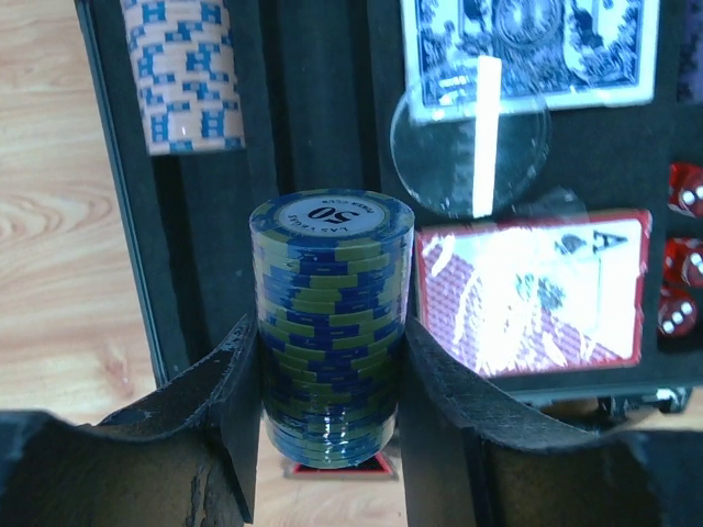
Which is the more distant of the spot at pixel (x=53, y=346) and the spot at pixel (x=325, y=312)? The spot at pixel (x=53, y=346)
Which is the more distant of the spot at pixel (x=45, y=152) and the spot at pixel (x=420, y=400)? The spot at pixel (x=45, y=152)
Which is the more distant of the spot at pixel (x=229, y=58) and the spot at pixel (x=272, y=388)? The spot at pixel (x=229, y=58)
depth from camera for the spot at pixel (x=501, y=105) 17.3 centimeters
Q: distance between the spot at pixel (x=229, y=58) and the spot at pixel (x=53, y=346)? 20.0 centimeters
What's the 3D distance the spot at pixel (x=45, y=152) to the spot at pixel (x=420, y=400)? 23.9 centimeters
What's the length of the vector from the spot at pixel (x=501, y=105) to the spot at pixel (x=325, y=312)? 11.3 centimeters
